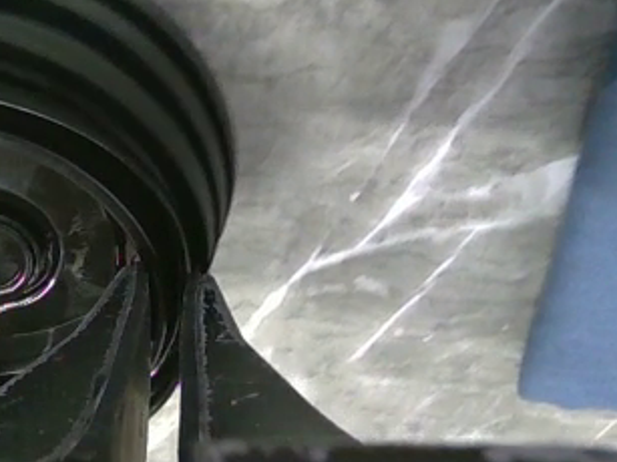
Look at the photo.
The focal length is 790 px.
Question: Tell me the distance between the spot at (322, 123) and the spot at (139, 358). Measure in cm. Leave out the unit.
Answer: 8

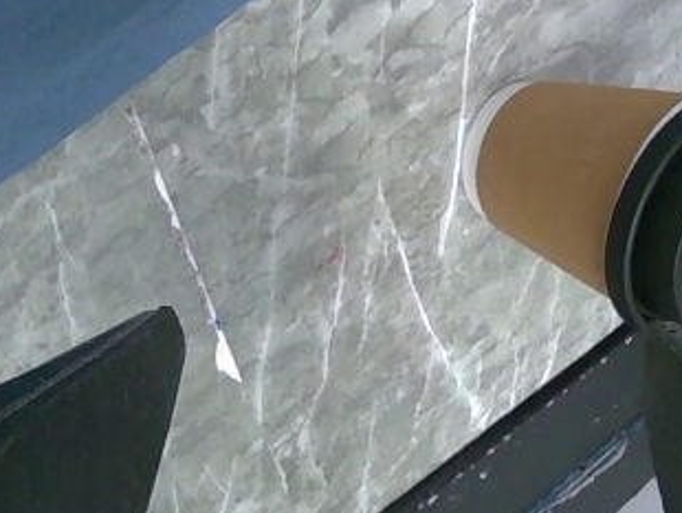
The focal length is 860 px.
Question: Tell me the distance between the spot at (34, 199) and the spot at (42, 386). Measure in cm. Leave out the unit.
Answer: 16

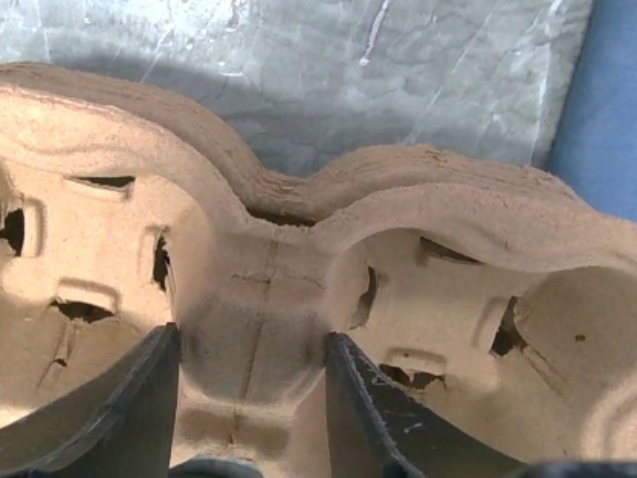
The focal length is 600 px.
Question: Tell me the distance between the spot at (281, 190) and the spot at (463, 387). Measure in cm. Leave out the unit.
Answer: 9

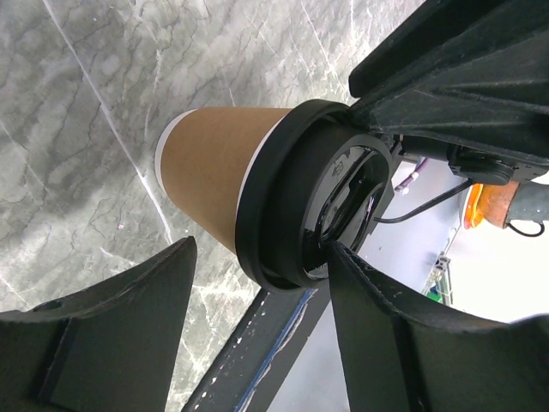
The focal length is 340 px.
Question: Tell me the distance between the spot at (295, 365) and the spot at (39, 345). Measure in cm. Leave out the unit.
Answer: 38

